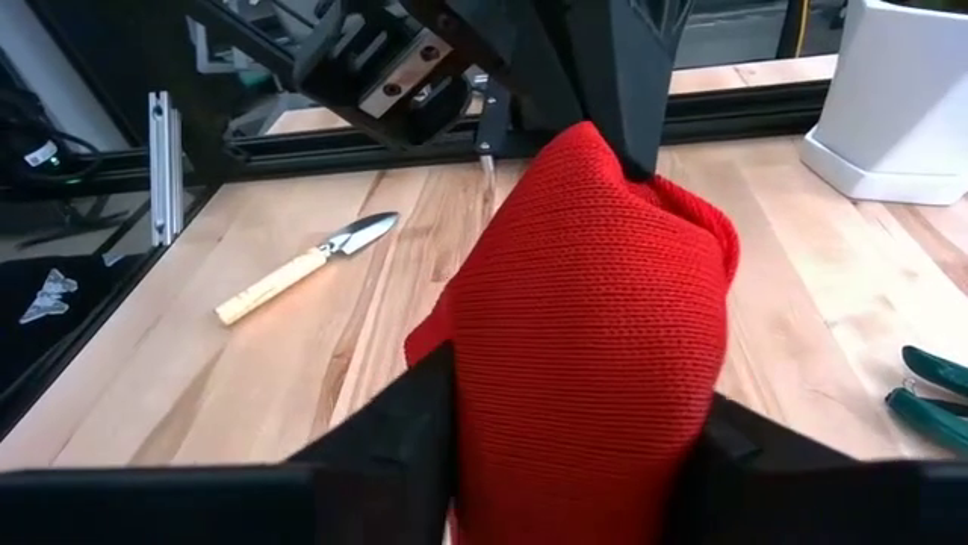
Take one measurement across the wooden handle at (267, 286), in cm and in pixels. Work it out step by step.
Physical span ≈ 9.4 cm
Opposite edges: (219, 318), (324, 251)
Apparent span = sqrt((324 - 219)^2 + (318 - 251)^2) = 125 px
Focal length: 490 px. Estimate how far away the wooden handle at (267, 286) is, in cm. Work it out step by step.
Depth = focal length * physical span / apparent span = 490 * 9.4 / 125 = 36.8 cm
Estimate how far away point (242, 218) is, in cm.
49.1
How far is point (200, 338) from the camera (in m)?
0.37
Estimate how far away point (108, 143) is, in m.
0.64
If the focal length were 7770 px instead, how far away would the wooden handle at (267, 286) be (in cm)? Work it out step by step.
Depth = focal length * physical span / apparent span = 7770 * 9.4 / 125 = 584.3 cm
